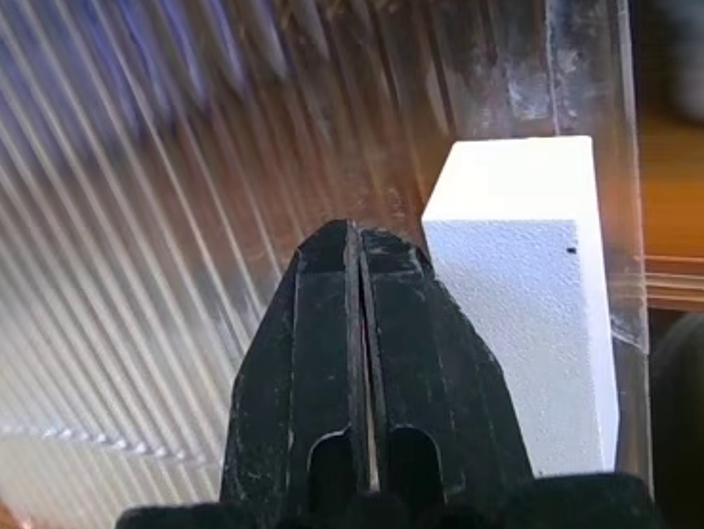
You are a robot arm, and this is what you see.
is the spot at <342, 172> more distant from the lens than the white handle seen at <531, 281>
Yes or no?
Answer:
Yes.
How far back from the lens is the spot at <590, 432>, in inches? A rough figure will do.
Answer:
Roughly 5 inches from the viewpoint.
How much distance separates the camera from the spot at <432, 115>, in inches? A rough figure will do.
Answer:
I'd say 6 inches.
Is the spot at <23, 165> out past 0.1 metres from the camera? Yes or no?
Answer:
Yes.
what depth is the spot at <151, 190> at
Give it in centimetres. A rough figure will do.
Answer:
About 17 centimetres from the camera.
